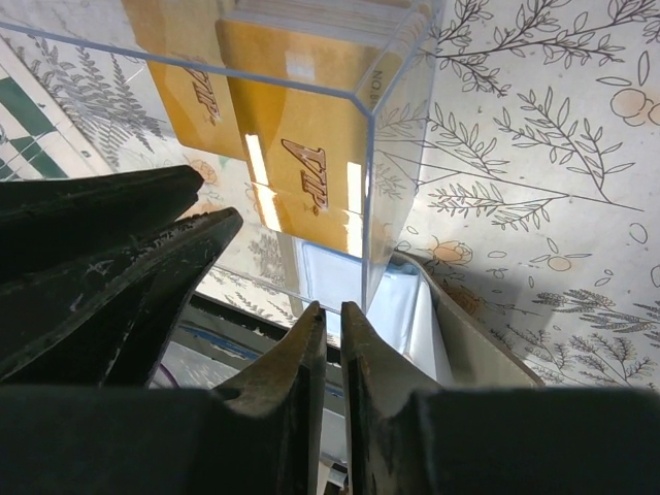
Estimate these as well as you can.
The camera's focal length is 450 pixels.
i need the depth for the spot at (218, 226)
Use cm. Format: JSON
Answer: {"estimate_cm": 13.9}
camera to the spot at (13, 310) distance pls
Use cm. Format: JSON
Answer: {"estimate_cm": 9.0}
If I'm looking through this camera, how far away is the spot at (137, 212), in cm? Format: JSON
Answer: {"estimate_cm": 13.9}
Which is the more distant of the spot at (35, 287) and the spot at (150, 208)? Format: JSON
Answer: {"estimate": "spot at (150, 208)"}
